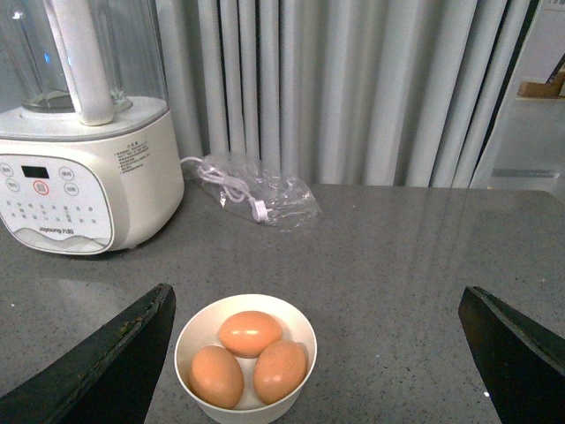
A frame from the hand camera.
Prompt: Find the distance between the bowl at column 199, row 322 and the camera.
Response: Roughly 32.2cm.

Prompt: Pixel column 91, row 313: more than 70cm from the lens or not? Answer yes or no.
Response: No

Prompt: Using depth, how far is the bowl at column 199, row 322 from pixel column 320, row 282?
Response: Close to 16.8cm.

